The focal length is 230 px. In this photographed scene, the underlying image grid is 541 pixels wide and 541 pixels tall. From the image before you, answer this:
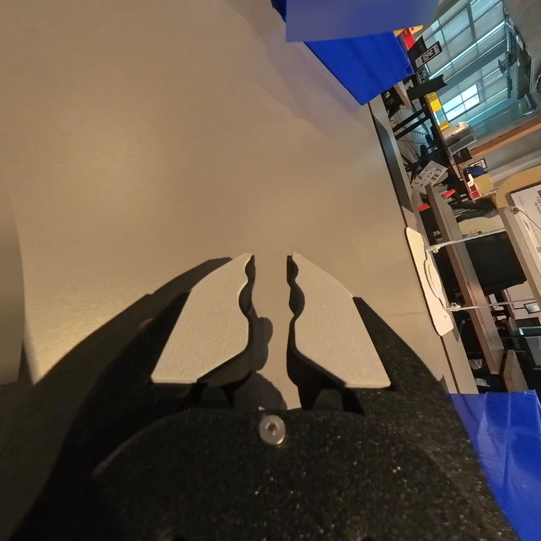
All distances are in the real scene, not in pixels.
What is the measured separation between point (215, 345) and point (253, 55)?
0.33 m

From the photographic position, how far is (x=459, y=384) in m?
0.44

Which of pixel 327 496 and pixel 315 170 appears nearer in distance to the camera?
pixel 327 496

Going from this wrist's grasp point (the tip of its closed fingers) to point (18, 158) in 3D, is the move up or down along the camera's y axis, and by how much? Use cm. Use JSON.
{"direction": "up", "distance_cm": 3.8}

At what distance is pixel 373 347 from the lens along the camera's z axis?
0.07 metres

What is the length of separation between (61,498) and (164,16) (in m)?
0.28

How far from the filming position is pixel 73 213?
0.347 ft

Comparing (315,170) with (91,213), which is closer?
(91,213)

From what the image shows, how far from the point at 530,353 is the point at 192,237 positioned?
257.0 cm

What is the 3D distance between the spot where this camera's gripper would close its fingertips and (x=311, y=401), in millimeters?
110

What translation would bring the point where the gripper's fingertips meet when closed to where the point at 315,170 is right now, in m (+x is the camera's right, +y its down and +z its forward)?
(0.056, -0.113, 0.139)

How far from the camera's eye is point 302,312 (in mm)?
83

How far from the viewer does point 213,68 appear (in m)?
0.20

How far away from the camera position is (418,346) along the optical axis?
13.88 inches

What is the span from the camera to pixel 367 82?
1.515 feet

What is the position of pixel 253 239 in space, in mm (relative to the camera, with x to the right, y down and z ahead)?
(-14, -25, 179)

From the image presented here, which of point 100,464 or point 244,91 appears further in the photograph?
point 244,91

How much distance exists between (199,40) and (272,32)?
0.17 m

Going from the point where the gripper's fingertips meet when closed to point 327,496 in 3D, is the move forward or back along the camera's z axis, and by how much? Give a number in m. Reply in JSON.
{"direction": "back", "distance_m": 0.103}

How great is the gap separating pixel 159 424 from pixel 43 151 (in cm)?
13.2

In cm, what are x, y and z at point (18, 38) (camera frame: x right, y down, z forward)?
(-12.2, -11.2, 11.0)

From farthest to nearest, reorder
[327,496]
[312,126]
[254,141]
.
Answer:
[312,126] > [254,141] > [327,496]

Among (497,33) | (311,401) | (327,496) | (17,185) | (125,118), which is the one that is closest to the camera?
(327,496)

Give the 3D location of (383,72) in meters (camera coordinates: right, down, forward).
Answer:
(0.220, -0.388, 0.445)

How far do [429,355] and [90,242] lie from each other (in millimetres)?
464

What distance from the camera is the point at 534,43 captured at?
4527 millimetres

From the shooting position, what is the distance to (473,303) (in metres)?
1.36
